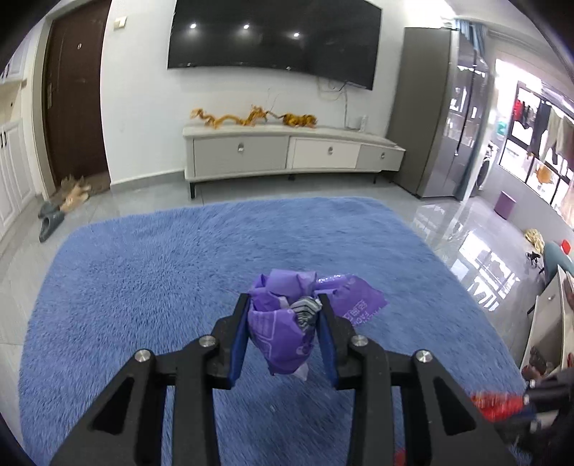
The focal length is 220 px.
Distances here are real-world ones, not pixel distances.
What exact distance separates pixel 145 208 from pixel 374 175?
2.027 metres

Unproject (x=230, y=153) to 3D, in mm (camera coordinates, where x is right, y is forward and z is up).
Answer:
(-321, 1203, 513)

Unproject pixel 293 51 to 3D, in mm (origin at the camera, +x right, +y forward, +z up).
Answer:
(59, 1083, 1282)

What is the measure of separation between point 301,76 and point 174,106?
91.2cm

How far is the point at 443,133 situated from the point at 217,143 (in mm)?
1787

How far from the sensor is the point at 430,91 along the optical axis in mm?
1283

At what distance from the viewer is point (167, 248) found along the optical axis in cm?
24.8

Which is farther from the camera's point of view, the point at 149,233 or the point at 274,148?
the point at 274,148

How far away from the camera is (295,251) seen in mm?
271

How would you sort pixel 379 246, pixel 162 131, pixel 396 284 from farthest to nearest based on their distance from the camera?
pixel 162 131 > pixel 379 246 > pixel 396 284

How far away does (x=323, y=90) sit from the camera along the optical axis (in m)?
1.420

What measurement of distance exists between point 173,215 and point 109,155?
141.1 centimetres

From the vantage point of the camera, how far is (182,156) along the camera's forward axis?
52.47 inches

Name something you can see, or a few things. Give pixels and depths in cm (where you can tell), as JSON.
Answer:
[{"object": "red wrapper", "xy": [495, 405]}, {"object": "brown door", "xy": [75, 96]}, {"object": "blue rug", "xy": [142, 286], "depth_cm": 19.9}, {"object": "crumpled purple wrapper", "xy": [283, 333], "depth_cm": 9.2}, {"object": "grey cabinet", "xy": [437, 114], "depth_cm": 132.3}, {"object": "white TV cabinet", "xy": [287, 150], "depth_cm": 134.9}]

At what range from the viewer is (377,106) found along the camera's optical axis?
5.505ft

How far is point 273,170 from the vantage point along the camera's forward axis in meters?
1.402

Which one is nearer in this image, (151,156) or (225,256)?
(225,256)

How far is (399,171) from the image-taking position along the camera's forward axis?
1910 mm
